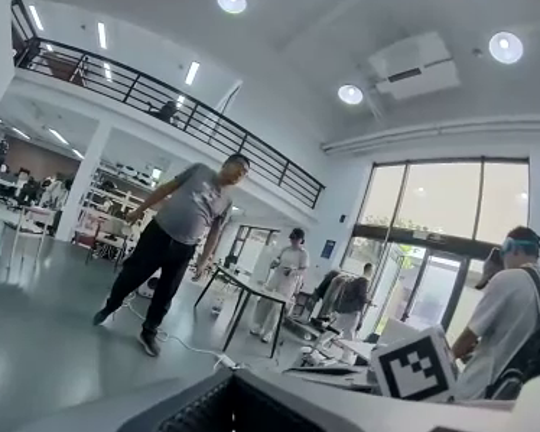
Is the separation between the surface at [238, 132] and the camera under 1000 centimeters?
Yep
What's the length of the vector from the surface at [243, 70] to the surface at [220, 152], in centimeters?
Straight line: 259.8 centimeters.
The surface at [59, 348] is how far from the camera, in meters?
The depth is 0.871 meters.
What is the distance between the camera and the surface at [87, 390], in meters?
It's roughly 0.710 meters from the lens.
